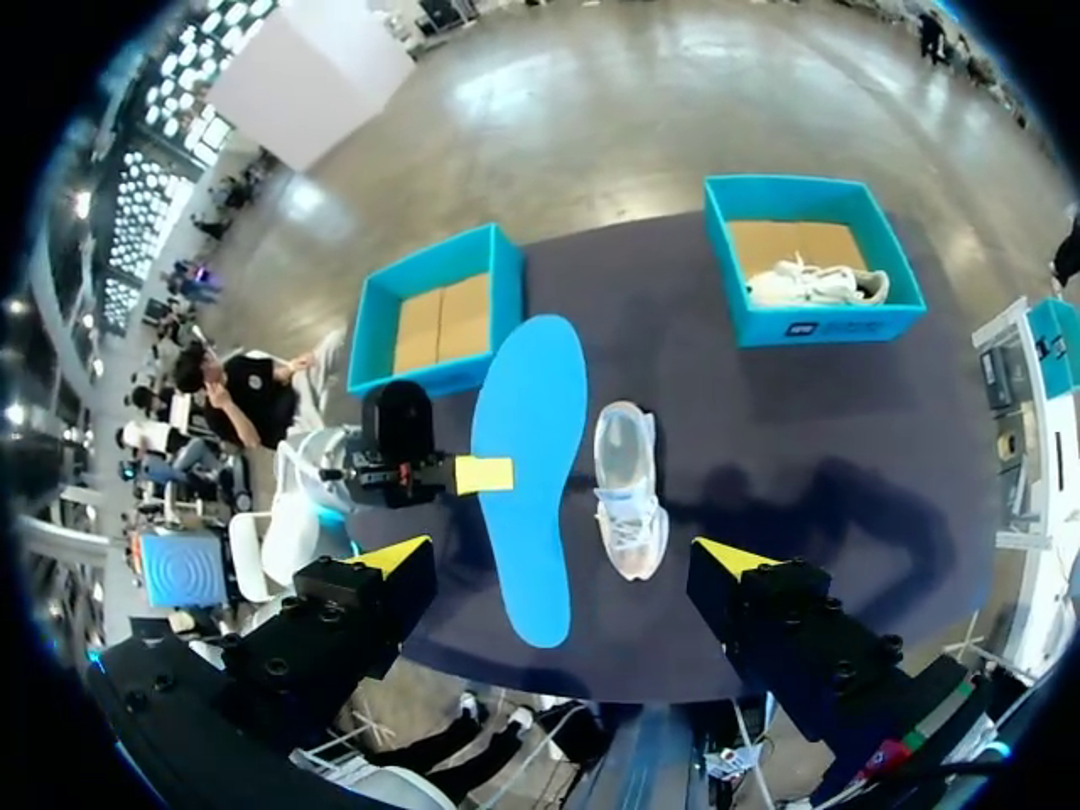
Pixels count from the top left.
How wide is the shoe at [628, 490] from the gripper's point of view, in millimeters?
approx. 79 millimeters
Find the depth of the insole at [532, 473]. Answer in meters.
approx. 0.243 meters
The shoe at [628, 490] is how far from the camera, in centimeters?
approx. 43.4 centimeters
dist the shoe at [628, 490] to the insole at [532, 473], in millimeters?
approx. 223 millimeters
